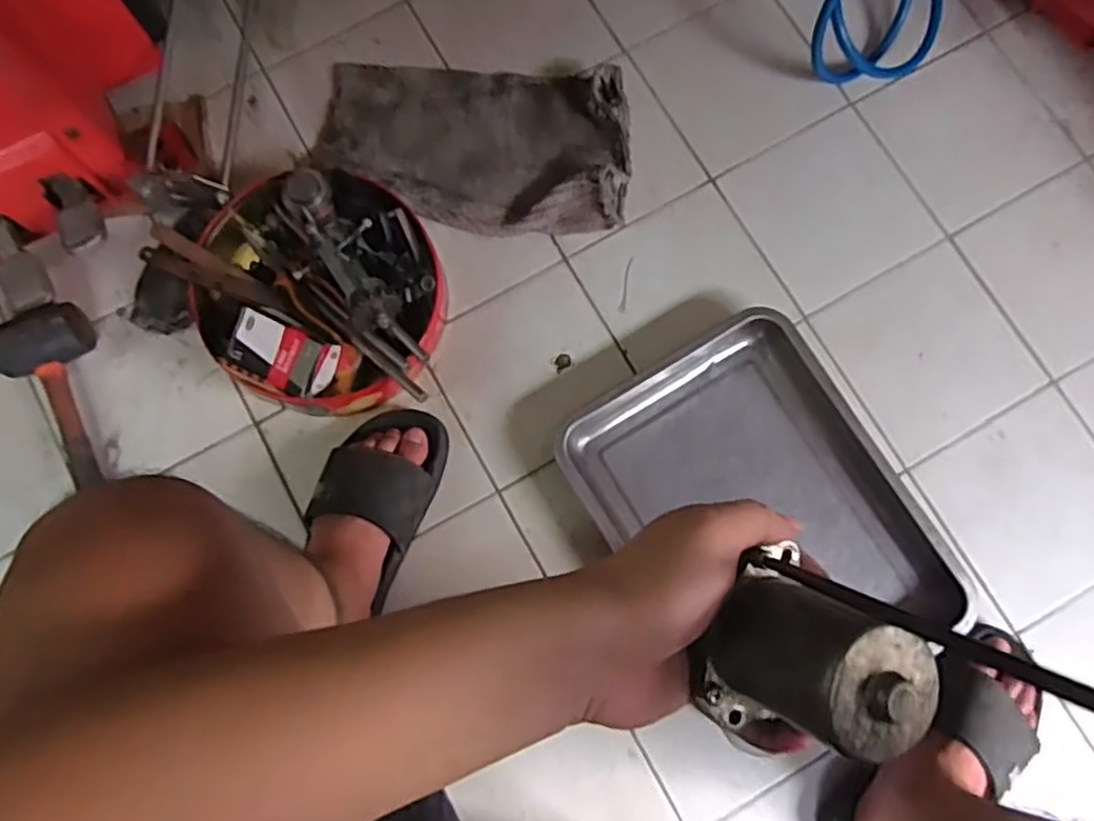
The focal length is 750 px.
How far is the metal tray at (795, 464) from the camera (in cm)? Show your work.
Edge pixels: (742, 311), (959, 625)
Physical size ~ 40.2 cm
Apparent size = sqrt((959 - 742)**2 + (625 - 311)**2) = 382 px
Distance from the camera = focal length * physical size / apparent size = 750 * 40.2 / 382 = 78.9 cm
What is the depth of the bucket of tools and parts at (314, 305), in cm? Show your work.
Edge pixels: (147, 257), (440, 257)
Physical size ~ 31.2 cm
Apparent size = 440 - 147 = 293 px
Distance from the camera = focal length * physical size / apparent size = 750 * 31.2 / 293 = 79.9 cm
